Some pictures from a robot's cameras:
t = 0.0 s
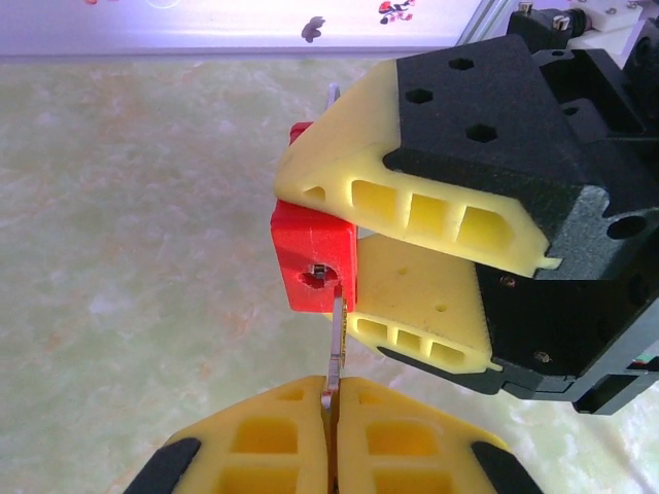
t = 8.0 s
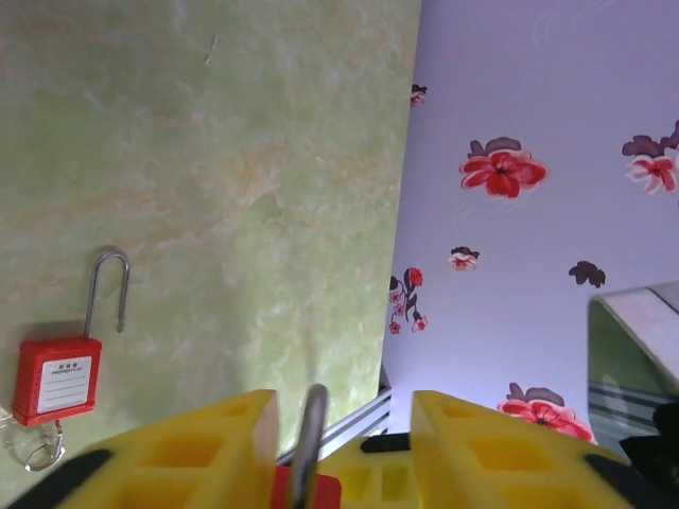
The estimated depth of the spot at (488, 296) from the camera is 61.6 centimeters.
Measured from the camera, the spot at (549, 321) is 57.4 centimeters away.
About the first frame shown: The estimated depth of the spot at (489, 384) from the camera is 12.0 centimeters.
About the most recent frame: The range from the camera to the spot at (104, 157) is 27.0 centimeters.
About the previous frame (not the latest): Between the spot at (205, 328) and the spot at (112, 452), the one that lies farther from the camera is the spot at (205, 328).
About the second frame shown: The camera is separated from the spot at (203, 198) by 33.9 centimeters.
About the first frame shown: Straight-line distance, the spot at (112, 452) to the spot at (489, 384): 29.9 centimeters.
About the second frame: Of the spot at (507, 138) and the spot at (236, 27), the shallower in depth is the spot at (236, 27).
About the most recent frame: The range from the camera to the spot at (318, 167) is 46.1 centimeters.
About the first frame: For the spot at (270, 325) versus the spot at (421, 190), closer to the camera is the spot at (421, 190).
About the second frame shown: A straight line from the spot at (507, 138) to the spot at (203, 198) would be 45.0 centimeters long.
